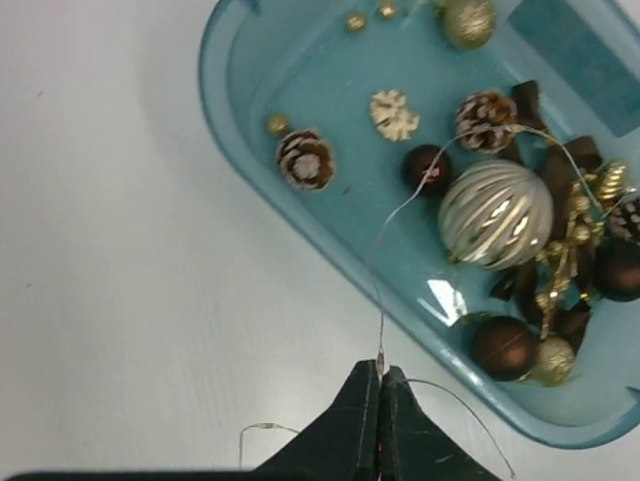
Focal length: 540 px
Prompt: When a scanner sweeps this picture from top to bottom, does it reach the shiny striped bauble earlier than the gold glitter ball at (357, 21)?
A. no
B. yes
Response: A. no

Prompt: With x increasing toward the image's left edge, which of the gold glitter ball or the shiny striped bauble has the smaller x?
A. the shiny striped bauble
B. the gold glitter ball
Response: A. the shiny striped bauble

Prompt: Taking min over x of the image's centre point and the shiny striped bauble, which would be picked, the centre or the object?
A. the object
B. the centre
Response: B. the centre

